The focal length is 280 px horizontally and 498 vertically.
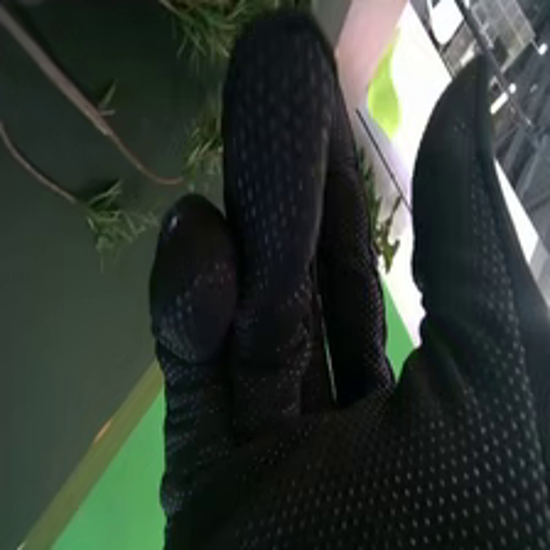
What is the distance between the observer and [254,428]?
69 millimetres

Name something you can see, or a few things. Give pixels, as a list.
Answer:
- brown stem [67, 89]

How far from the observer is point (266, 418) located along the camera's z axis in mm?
69
